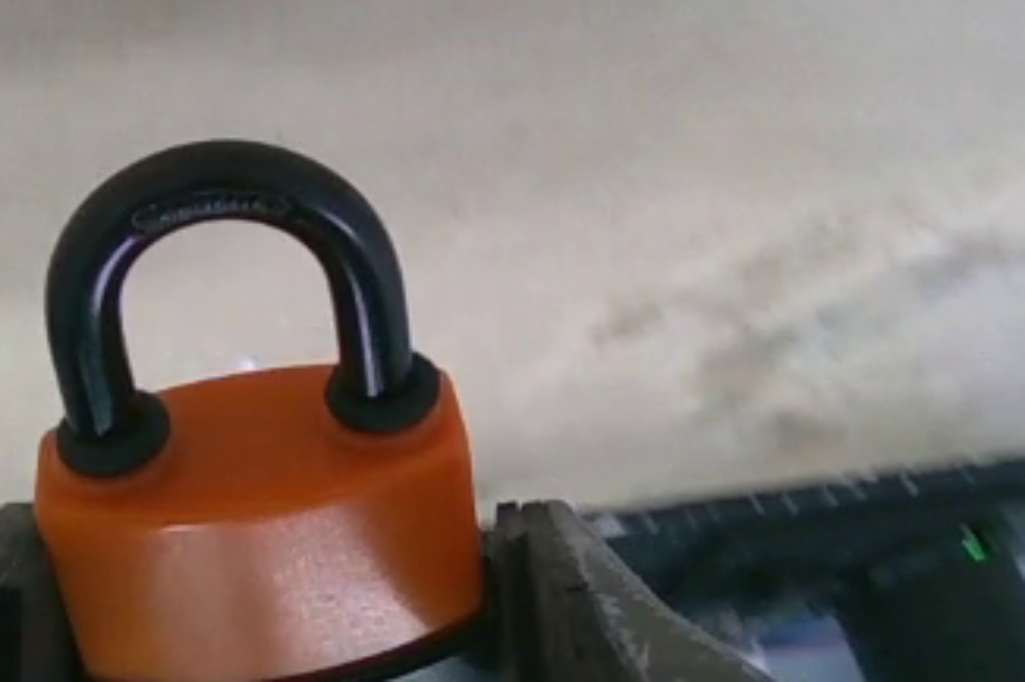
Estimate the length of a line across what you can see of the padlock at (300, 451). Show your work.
Actual span ≈ 4.0 cm
Opposite edges: (36, 516), (457, 414)
Apparent span = sqrt((457 - 36)^2 + (516 - 414)^2) = 433 px
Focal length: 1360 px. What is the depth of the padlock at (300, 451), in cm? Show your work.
Depth = focal length * actual span / apparent span = 1360 * 4.0 / 433 = 12.6 cm
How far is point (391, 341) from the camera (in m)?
0.123
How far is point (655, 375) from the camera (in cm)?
30.2
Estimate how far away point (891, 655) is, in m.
0.441
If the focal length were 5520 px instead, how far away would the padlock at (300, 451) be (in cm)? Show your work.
Depth = focal length * actual span / apparent span = 5520 * 4.0 / 433 = 51.0 cm
